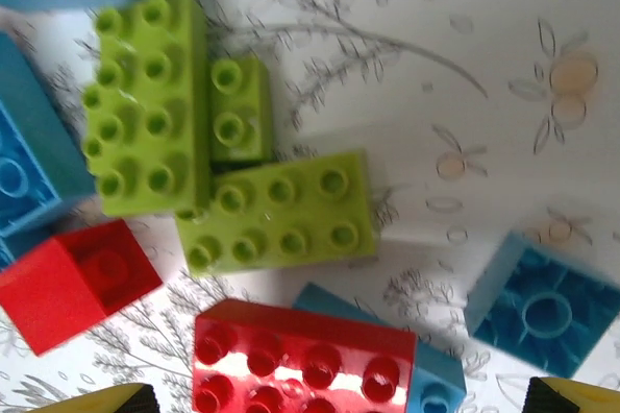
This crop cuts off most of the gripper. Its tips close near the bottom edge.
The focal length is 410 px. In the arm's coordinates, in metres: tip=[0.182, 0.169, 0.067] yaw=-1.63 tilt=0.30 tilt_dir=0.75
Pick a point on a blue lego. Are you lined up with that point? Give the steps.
Blue lego: pixel (540, 307)
Going straight down, the gripper lands at: (353, 365)
Gap right in the image ≈ 0.051 m
Gap up in the image ≈ 0.010 m
Image right, in the arm's axes = (cos(yaw), sin(yaw)) = (cos(-1.63), sin(-1.63)) = (-0.059, -0.998)
Image up, in the arm's axes = (-sin(yaw), cos(yaw)) = (0.998, -0.059)
Move = gap right × image right + gap up × image up = 0.051 × (-0.059, -0.998) + 0.010 × (0.998, -0.059) = (0.007, -0.051) m
New position = tip + move = (0.182, 0.169) + (0.007, -0.051) = (0.189, 0.118) m
Distance to move = √(0.007² + (-0.051)²) = 0.051 m
Lined up (within 0.02 m)? 0.051 ≥ 0.02, so no
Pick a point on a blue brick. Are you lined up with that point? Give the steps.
Blue brick: pixel (45, 178)
Going straight down, the gripper lands at: (353, 365)
Gap right in the image ≈ -0.106 m
Gap up in the image ≈ 0.049 m
Image right, in the arm's axes = (cos(yaw), sin(yaw)) = (cos(-1.63), sin(-1.63)) = (-0.059, -0.998)
Image up, in the arm's axes = (-sin(yaw), cos(yaw)) = (0.998, -0.059)
Move = gap right × image right + gap up × image up = -0.106 × (-0.059, -0.998) + 0.049 × (0.998, -0.059) = (0.055, 0.103) m
New position = tip + move = (0.182, 0.169) + (0.055, 0.103) = (0.237, 0.272) m
Distance to move = √(0.055² + 0.103²) = 0.117 m
Lined up (within 0.02 m)? 0.117 ≥ 0.02, so no
